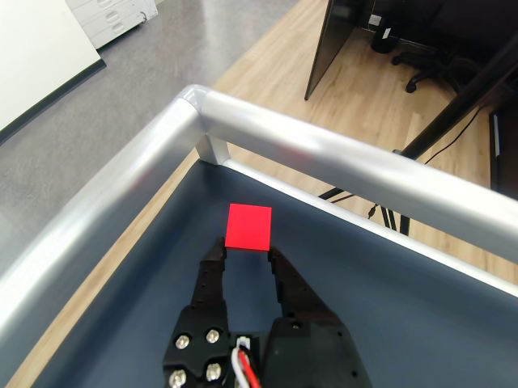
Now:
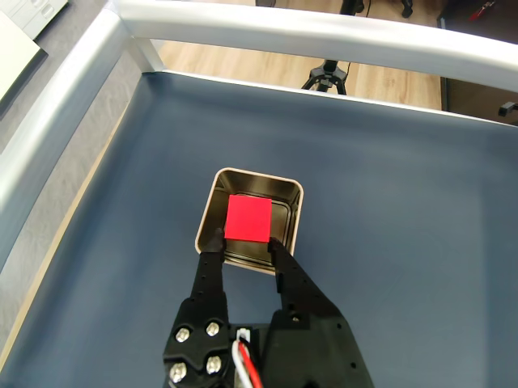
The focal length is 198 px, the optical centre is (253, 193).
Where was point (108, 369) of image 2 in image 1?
out of view
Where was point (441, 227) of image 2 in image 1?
out of view
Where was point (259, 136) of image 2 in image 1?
[362, 309]
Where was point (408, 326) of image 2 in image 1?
out of view
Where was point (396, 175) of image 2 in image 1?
out of view
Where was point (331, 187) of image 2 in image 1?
out of view
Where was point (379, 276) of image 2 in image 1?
out of view
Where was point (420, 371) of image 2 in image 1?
out of view
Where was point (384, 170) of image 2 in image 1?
out of view
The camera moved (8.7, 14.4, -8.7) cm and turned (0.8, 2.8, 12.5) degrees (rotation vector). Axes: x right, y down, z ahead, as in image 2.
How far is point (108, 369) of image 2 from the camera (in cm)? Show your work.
Match in image 1: out of view, so can't triangulate
Depth by eye ≈ 18.4 cm
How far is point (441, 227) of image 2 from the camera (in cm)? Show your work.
Match in image 1: out of view, so can't triangulate
Depth by eye ≈ 20.0 cm
